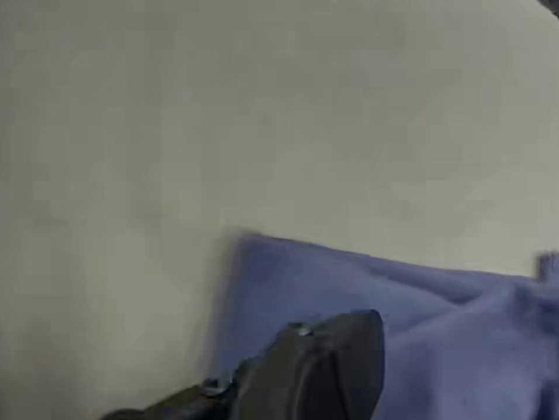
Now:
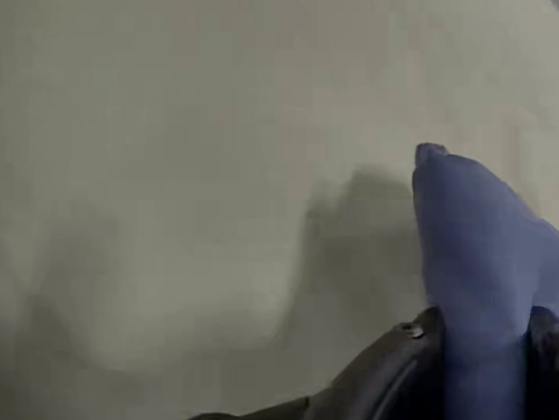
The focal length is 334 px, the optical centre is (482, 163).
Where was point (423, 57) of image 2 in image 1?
out of view
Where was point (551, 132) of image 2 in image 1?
out of view
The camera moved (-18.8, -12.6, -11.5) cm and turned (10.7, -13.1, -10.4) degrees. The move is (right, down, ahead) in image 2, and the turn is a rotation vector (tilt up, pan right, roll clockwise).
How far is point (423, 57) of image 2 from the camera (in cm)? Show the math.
In image 1: out of view, so can't triangulate
Depth: about 27.9 cm
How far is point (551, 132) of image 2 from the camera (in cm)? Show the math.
In image 1: out of view, so can't triangulate
Depth: about 38.2 cm
